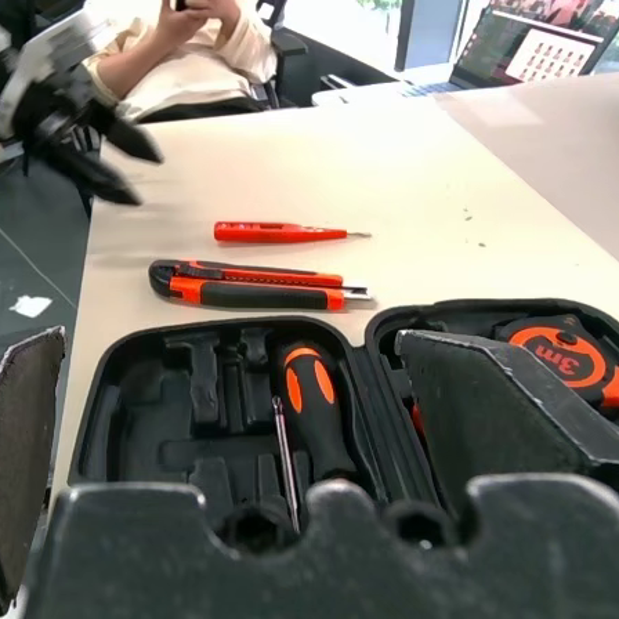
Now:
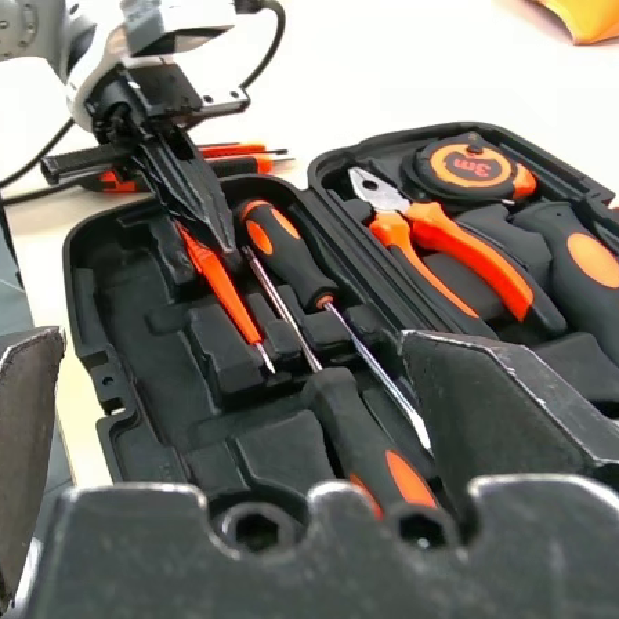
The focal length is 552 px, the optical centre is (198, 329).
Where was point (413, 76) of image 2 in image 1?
[535, 226]
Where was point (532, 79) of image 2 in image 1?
out of view
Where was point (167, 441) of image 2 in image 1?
hidden
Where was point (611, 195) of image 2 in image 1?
out of view
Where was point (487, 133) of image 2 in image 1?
[589, 319]
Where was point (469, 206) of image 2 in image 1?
hidden
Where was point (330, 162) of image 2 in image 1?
[397, 319]
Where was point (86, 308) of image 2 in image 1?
[99, 429]
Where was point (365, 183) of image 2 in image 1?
hidden
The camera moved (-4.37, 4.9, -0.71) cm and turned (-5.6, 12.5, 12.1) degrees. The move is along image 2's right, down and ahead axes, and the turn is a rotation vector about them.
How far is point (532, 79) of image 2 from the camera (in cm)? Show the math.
Match in image 1: out of view, so can't triangulate
Depth ~ 44.2 cm
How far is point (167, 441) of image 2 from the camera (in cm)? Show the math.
Match in image 1: hidden, so can't triangulate
Depth ~ 23.4 cm
